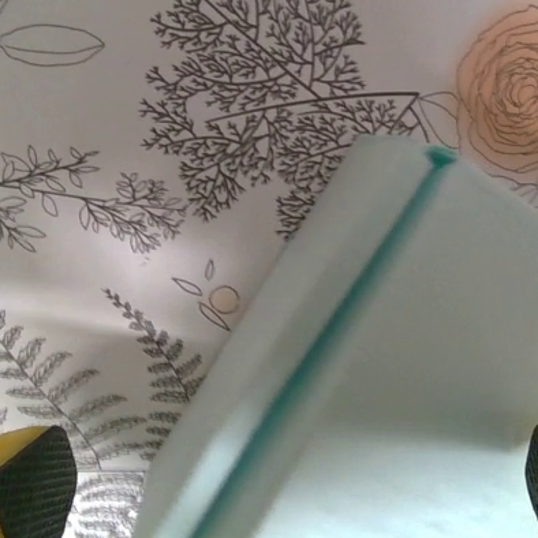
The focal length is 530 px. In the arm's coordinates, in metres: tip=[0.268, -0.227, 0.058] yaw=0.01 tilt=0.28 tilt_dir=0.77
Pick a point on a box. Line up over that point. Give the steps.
Box: at (448, 377)
Going straight down, the gripper lands at: (261, 343)
Offset right in the image: about 0.027 m
Offset up in the image: about 0.012 m, ignoring height (the point only appears below the landing spot because of the viewpoint)
Image right, in the arm's axes = (cos(yaw), sin(yaw)) = (cos(0.01), sin(0.01)) = (1.000, 0.010)
Image up, in the arm's axes = (-sin(yaw), cos(yaw)) = (-0.010, 1.000)
Move = offset right * image right + offset up * image up = 0.027 * (1.000, 0.010) + 0.012 * (-0.010, 1.000) = (0.027, 0.012) m
Target = tip + move = (0.268, -0.227) + (0.027, 0.012) = (0.295, -0.215) m
Length of the move = sqrt(0.027^2 + 0.012^2) = 0.030 m
Lined up before the move (within 0.02 m)? 0.030 >= 0.02, so no
